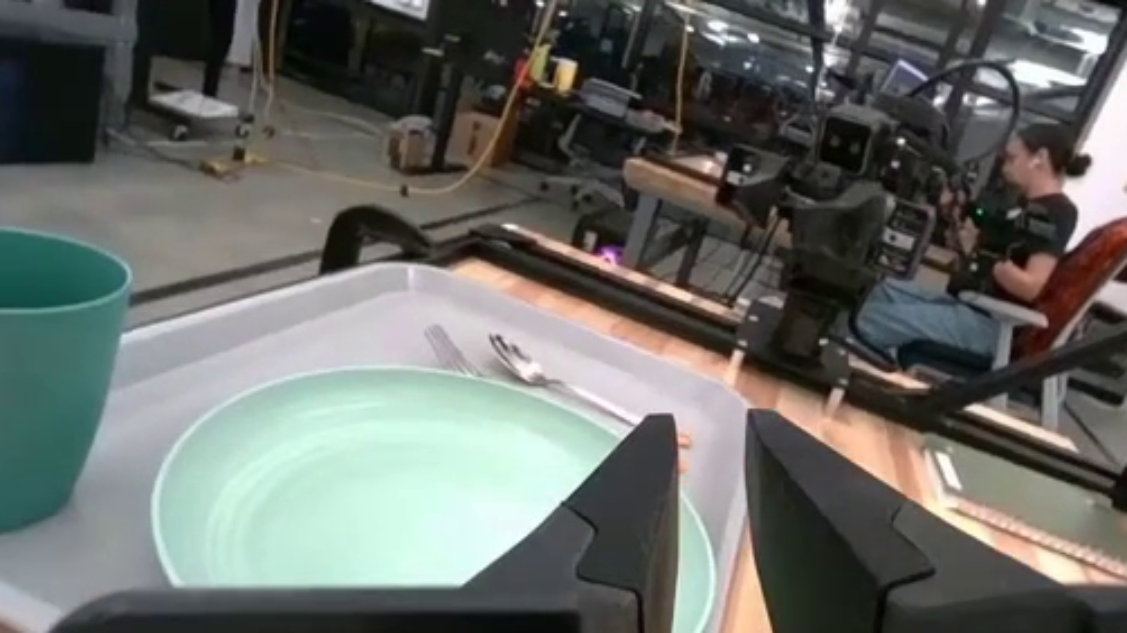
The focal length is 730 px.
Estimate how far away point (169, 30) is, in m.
3.536
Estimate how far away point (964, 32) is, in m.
4.707
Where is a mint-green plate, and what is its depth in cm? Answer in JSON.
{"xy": [369, 476], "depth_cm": 38.2}
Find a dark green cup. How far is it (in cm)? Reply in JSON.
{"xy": [23, 290], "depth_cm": 29.4}
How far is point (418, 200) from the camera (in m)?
3.945
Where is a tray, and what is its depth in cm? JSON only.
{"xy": [349, 319], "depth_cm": 56.0}
